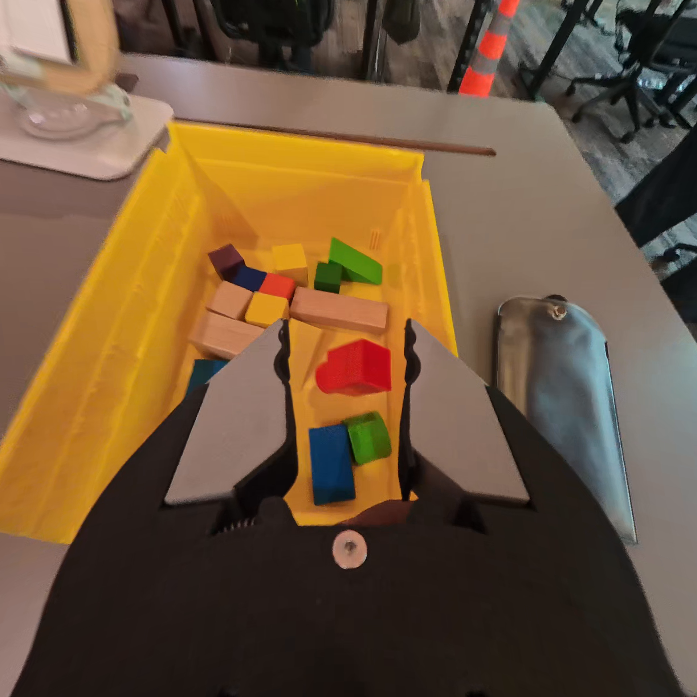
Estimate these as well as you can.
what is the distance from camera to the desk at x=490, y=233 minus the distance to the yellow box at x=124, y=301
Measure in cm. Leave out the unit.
18.2
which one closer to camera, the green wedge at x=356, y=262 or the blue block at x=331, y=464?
blue block
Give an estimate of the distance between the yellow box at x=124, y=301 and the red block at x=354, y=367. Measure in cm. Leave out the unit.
15.6
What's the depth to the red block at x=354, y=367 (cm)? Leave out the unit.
19.4
